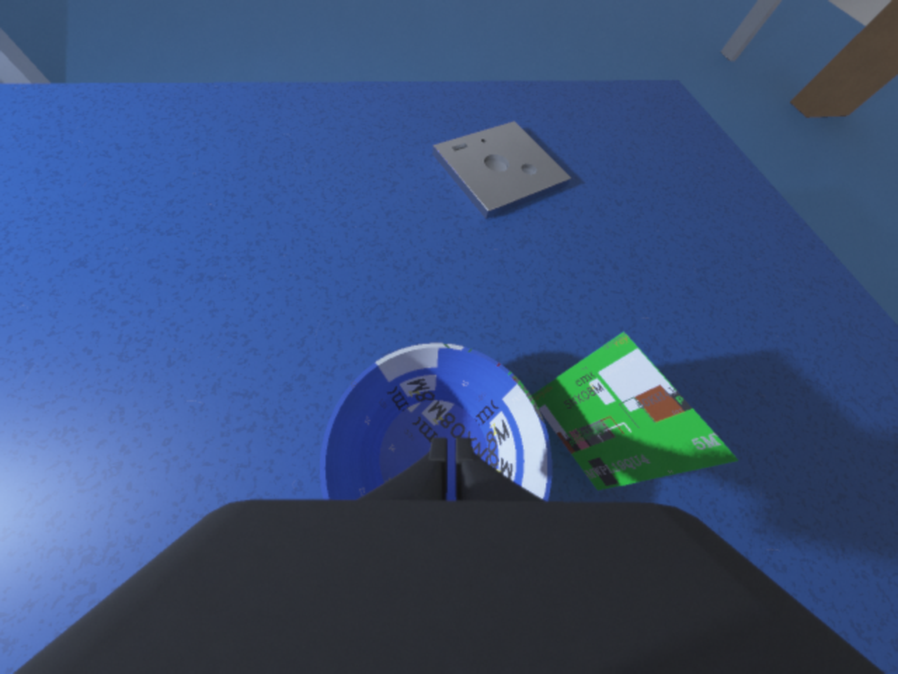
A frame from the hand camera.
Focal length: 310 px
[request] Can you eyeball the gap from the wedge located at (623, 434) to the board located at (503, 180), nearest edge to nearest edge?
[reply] About 14.4 cm.
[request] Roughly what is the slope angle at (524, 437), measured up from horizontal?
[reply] About 61°.
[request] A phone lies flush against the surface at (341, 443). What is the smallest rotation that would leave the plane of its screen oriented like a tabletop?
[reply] About 61°.
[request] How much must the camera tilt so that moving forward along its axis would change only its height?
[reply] About 25°.
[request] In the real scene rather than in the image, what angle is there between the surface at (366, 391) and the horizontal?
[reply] About 62°.
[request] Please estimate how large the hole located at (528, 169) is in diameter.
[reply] About 1.4 cm.
